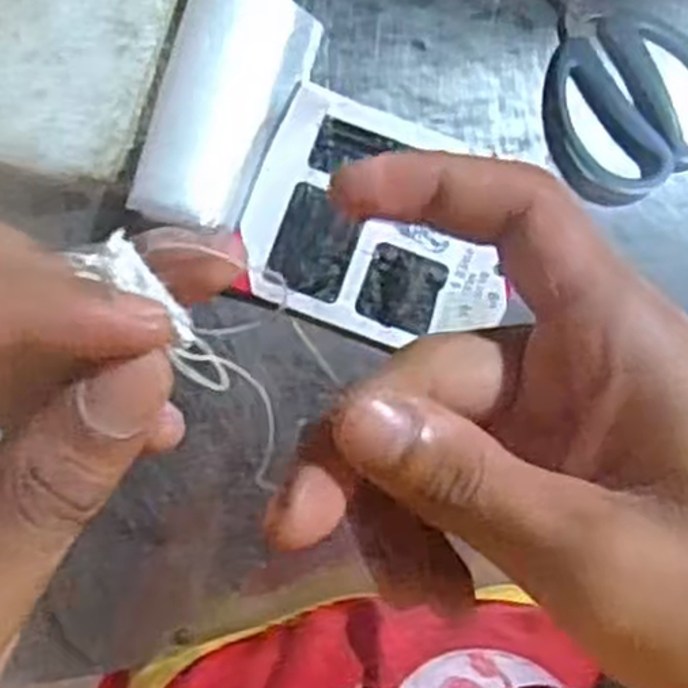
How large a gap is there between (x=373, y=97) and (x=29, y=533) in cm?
40.4

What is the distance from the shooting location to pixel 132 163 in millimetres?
543

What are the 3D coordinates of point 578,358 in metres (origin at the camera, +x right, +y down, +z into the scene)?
(0.050, 0.003, 0.212)

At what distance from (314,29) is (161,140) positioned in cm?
10.6

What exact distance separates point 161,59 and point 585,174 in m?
0.243

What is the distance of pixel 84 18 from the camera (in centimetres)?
53.8

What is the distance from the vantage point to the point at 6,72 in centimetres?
54.1

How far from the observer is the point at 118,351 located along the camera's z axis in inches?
7.33

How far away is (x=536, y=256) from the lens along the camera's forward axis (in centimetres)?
21.5

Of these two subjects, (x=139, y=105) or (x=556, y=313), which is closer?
(x=556, y=313)

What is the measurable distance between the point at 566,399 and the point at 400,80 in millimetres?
371

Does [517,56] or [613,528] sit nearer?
[613,528]

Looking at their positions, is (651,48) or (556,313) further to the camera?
(651,48)

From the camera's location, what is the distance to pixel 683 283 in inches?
21.47

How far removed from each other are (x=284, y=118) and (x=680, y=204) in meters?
0.224

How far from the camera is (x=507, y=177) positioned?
22.1 centimetres

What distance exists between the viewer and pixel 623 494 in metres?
0.209

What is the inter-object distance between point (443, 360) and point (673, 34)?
40.9 centimetres

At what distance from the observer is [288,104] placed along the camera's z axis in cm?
54.4

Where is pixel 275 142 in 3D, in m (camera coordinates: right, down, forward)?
(-0.037, -0.110, 0.544)

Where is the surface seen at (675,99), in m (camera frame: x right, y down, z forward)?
(0.186, -0.137, 0.545)
